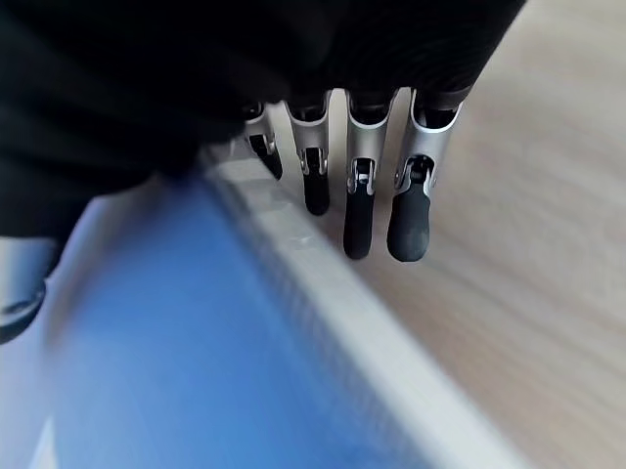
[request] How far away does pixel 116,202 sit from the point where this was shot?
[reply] About 15.4 centimeters.
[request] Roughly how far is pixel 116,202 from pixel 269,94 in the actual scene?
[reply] About 12.3 centimeters.
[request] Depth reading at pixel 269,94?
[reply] About 6.6 centimeters.
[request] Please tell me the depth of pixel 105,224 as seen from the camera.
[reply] About 15.7 centimeters.
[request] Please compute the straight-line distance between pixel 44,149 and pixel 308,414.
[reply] About 12.6 centimeters.
